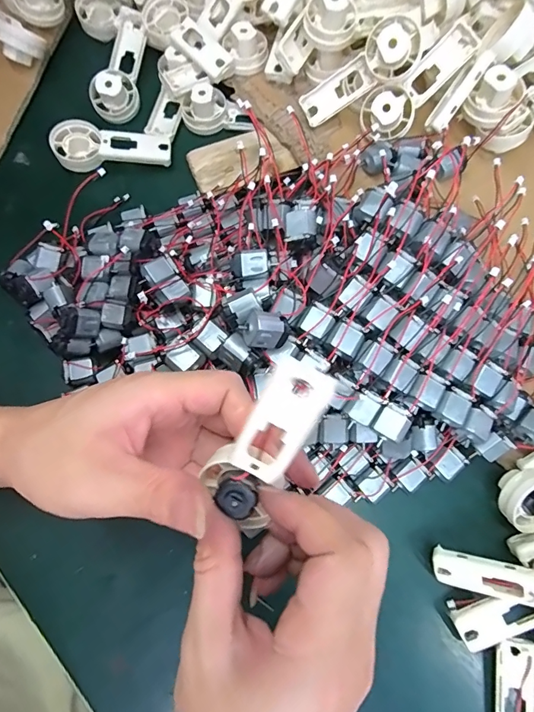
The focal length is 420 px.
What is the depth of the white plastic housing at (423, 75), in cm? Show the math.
Edges: (362, 129), (476, 34)
True size: about 11.1 cm
Size in pixels = sqrt((476 - 362)^2 + (129 - 34)^2) = 148 px
Distance = focal length * true size / size in pixels = 420 * 11.1 / 148 = 31.5 cm
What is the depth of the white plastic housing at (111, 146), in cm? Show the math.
Edges: (49, 146), (171, 146)
True size: about 10.1 cm
Size in pixels = 171 - 49 = 122 px
Distance = focal length * true size / size in pixels = 420 * 10.1 / 122 = 34.8 cm
